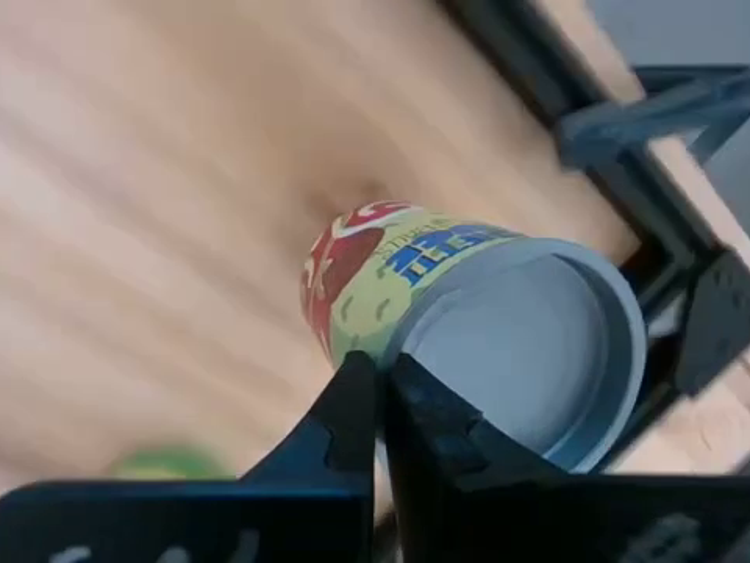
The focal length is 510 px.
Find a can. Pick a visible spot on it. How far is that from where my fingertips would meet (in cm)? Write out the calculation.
Where the fingertips would meet: at (379, 372), depth ~ 10.9 cm
Can: at (508, 305), depth ~ 12.7 cm
Forward = object depth - fingertip depth = 12.7 - 10.9 = 1.8 cm
Right of the fingertips ~ 3.4 cm
Down from the fingertips ~ -1.3 cm
Distance = sqrt(forward**2 + right**2 + down**2) = sqrt(1.8**2 + 3.4**2 + (-1.3)**2) = 4.1 cm
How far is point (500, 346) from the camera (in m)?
0.130
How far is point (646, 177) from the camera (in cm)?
21.6
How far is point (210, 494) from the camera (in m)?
0.035
